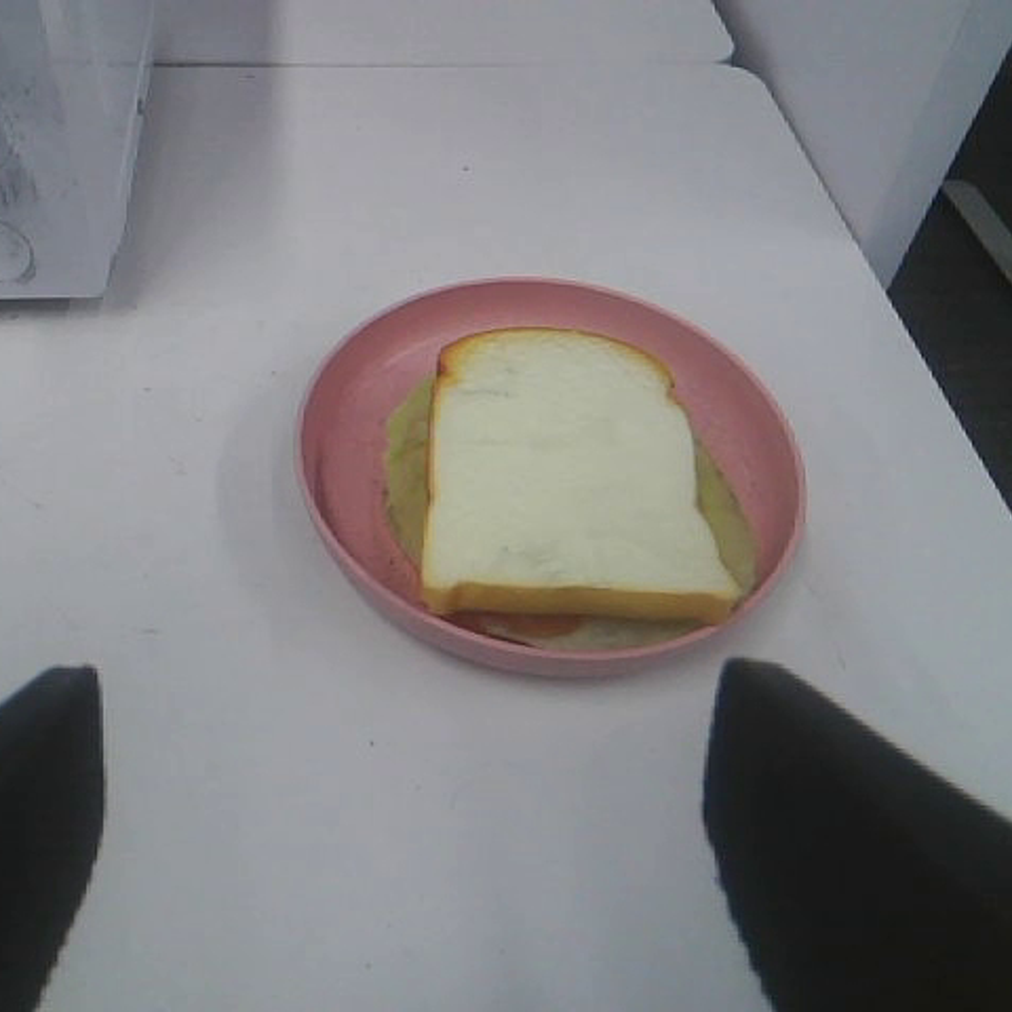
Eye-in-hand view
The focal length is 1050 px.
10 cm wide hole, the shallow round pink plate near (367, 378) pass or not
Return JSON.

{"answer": false}

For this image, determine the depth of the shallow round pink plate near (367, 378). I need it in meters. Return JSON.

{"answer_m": 0.481}

